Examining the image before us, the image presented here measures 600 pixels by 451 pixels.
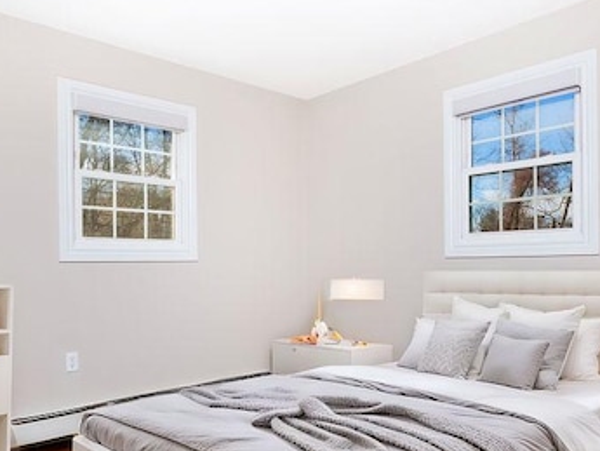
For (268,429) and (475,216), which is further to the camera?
(475,216)

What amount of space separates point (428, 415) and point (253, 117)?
11.0 feet

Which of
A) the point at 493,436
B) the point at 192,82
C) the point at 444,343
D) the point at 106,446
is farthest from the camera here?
the point at 192,82

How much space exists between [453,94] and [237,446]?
3083 millimetres

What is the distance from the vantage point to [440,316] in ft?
12.7

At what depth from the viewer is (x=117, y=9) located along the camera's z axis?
142 inches

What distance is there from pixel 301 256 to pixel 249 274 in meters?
0.59

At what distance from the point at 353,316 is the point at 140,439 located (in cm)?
278

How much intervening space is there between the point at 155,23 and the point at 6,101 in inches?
40.3

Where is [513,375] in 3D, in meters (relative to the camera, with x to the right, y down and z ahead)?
(1.04, 0.73, 2.78)

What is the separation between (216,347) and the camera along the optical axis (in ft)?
14.7

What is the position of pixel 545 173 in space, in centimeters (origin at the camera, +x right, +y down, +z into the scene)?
(156, -33, 372)

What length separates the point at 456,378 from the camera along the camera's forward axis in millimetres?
3031

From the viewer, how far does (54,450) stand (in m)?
3.49

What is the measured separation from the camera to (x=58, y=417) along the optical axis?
355 centimetres

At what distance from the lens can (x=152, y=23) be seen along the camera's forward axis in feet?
12.4

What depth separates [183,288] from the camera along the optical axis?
4316 millimetres

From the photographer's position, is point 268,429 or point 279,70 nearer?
point 268,429

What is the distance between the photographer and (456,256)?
4.05m

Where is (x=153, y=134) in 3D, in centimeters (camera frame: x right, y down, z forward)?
(-107, -65, 436)

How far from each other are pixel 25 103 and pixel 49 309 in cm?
127

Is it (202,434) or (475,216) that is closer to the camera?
(202,434)

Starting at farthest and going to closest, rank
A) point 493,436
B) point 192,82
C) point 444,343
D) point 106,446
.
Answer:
point 192,82 → point 444,343 → point 106,446 → point 493,436
